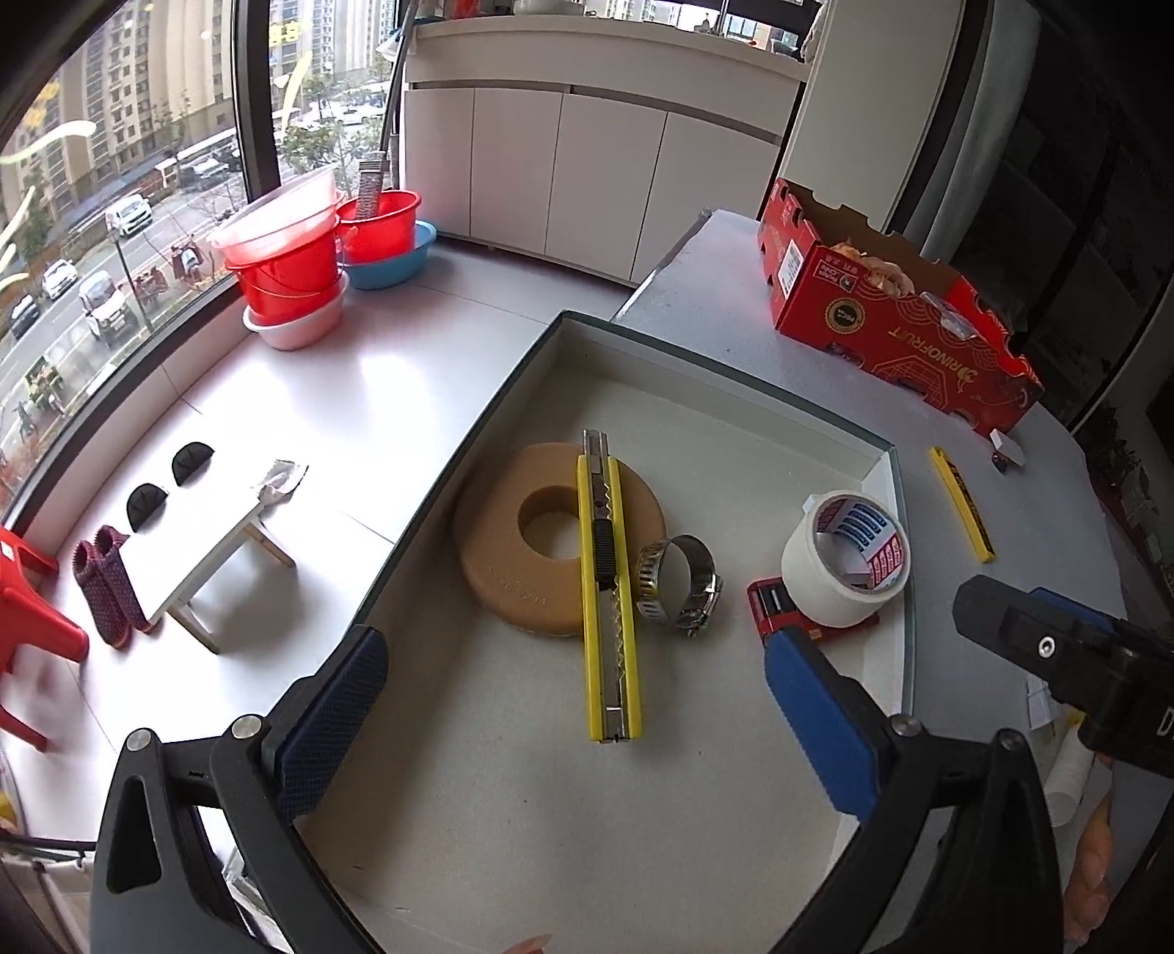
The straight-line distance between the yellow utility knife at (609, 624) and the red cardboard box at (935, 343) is 35.9cm.
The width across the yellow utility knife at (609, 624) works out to 1.7cm.
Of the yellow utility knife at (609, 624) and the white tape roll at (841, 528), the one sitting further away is the white tape roll.
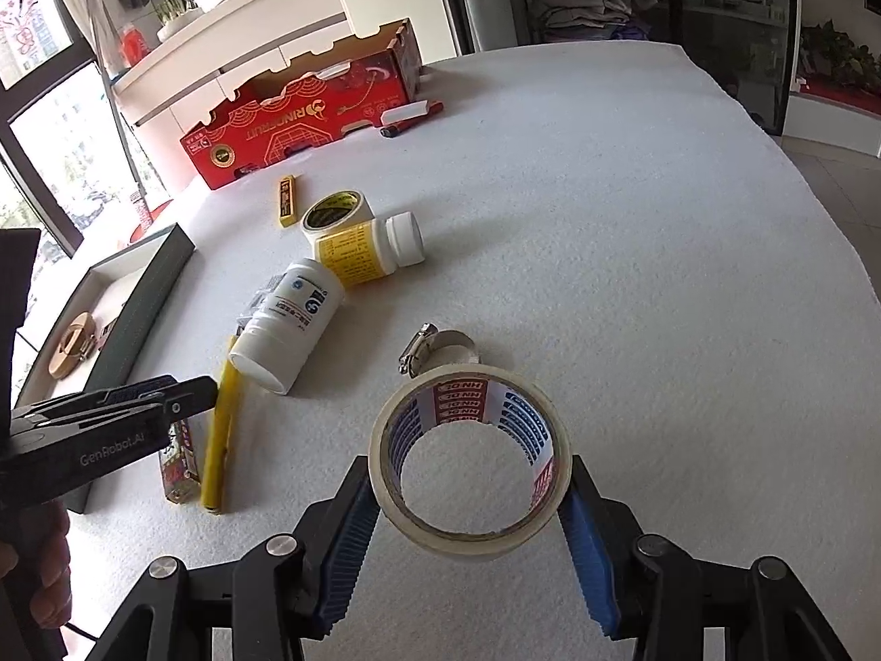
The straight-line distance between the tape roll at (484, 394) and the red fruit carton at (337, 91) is 41.3cm.
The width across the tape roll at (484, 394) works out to 5.0cm.
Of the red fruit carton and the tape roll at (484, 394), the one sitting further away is the red fruit carton.
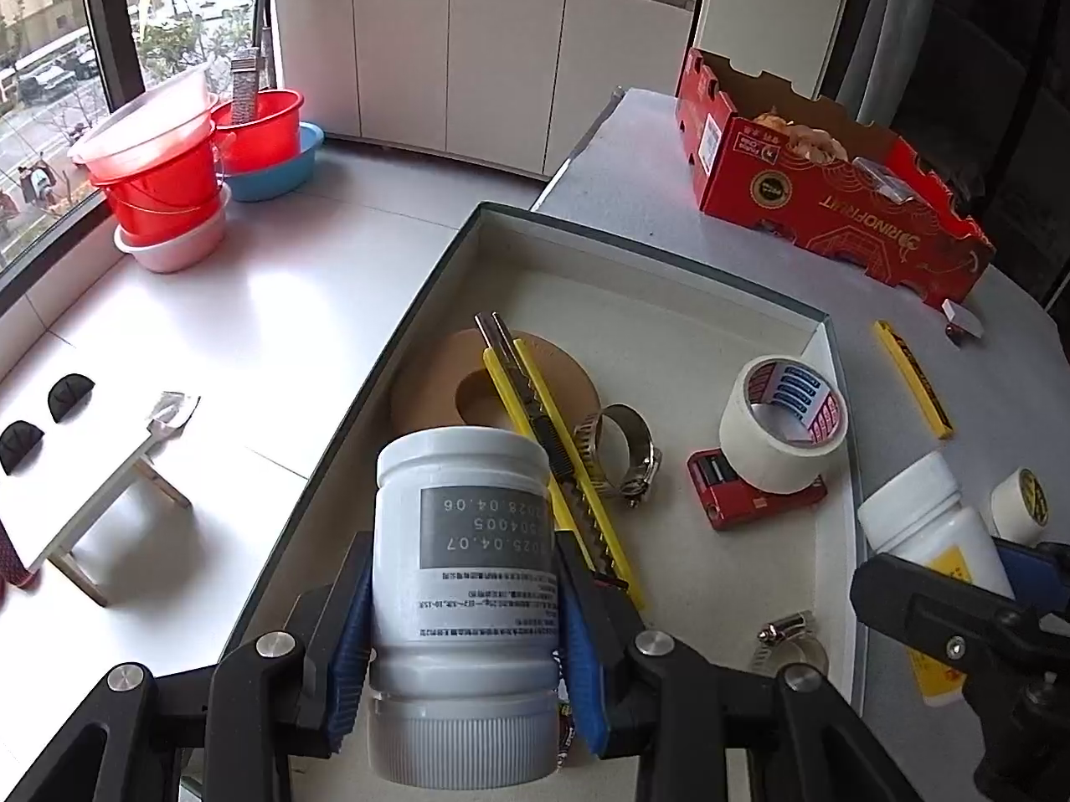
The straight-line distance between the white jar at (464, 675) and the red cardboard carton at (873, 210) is 42.8cm.
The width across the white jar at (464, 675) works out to 3.5cm.
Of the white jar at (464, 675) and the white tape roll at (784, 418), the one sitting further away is the white tape roll.
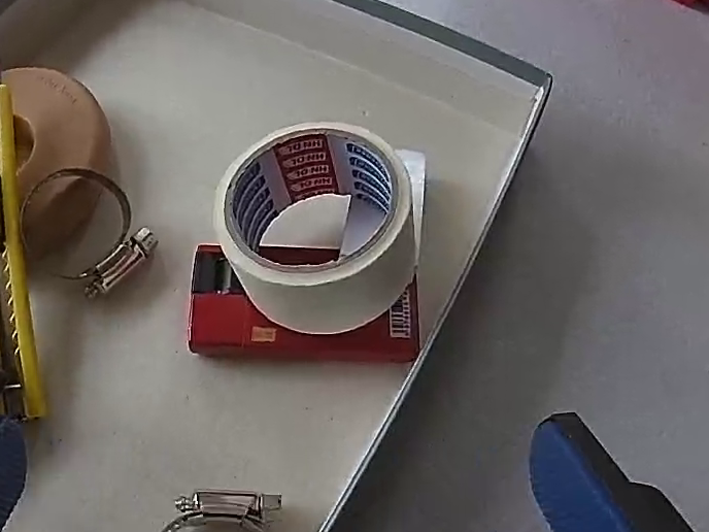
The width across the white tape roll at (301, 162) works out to 4.9cm.
